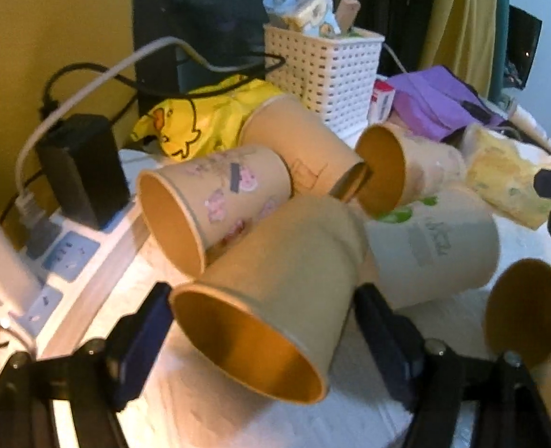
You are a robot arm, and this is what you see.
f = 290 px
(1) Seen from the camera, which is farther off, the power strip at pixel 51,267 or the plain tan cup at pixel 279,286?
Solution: power strip
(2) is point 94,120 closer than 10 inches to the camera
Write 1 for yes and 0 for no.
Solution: 1
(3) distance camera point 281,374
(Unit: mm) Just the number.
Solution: 116
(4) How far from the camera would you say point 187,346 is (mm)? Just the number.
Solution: 148
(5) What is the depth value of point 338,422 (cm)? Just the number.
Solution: 12
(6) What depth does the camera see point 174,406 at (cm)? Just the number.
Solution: 12
